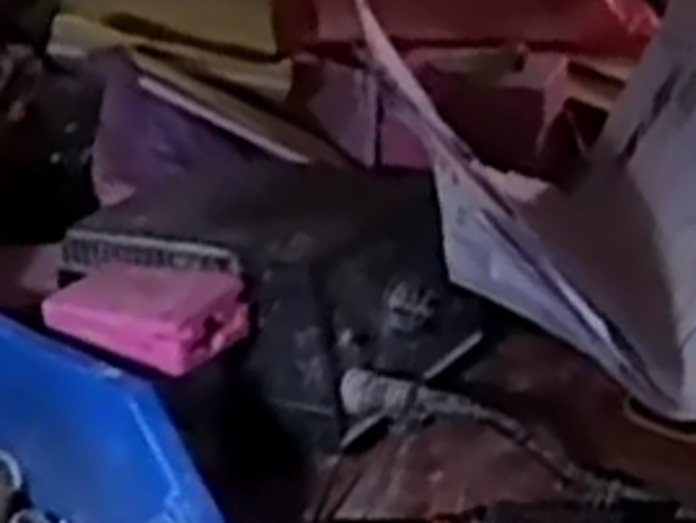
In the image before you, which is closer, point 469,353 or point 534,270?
point 534,270

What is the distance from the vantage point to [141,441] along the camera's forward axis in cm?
53.0

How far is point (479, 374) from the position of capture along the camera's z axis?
698 mm

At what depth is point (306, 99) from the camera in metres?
0.928

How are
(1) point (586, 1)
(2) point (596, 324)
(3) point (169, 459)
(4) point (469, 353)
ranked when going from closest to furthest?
(3) point (169, 459) < (2) point (596, 324) < (4) point (469, 353) < (1) point (586, 1)

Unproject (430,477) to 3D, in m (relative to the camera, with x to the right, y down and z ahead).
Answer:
(0.033, 0.086, 0.613)

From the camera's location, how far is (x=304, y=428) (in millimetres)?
623

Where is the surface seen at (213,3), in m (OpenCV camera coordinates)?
(-0.089, -0.171, 1.038)

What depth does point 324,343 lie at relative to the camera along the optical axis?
0.598 metres

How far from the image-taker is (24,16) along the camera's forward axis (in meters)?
0.946

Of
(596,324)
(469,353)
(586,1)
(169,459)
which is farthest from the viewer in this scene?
(586,1)

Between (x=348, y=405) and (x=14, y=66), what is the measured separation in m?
0.310

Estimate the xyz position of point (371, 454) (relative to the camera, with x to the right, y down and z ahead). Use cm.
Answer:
(1.0, 7.9, 63.2)

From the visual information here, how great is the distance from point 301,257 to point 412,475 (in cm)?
10.2

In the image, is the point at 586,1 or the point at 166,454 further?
the point at 586,1

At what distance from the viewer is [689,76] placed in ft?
2.307

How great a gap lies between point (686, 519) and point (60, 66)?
1.491 feet

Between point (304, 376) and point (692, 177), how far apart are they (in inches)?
7.86

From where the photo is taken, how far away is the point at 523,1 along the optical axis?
1006mm

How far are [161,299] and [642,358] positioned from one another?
0.615 ft

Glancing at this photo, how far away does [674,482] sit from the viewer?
59.7 centimetres

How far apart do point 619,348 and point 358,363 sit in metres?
0.108
